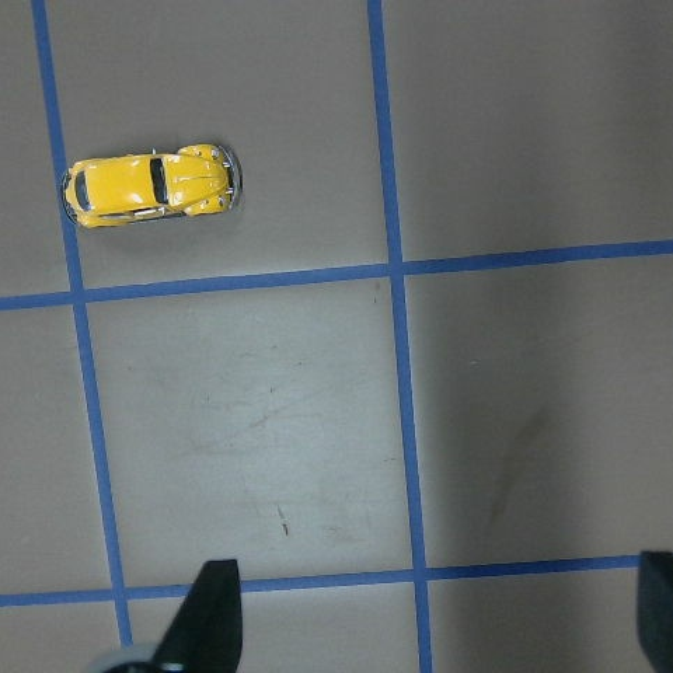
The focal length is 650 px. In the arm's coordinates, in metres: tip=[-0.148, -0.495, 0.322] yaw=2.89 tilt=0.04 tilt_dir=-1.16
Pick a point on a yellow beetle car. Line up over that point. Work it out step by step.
Yellow beetle car: at (198, 181)
Going straight down, the gripper lands at: (414, 379)
Offset right in the image ≈ -0.148 m
Offset up in the image ≈ 0.145 m
Image right, in the arm's axes = (cos(yaw), sin(yaw)) = (cos(2.89), sin(2.89)) = (-0.969, 0.249)
Image up, in the arm's axes = (-sin(yaw), cos(yaw)) = (-0.249, -0.969)
Move = offset right × image right + offset up × image up = -0.148 × (-0.969, 0.249) + 0.145 × (-0.249, -0.969) = (0.107, -0.177) m
Target = tip + move = (-0.148, -0.495) + (0.107, -0.177) = (-0.041, -0.672) m
Length of the move = √(0.107² + (-0.177)²) = 0.207 m
Already lined up (within 0.02 m)? 0.207 ≥ 0.02, so no
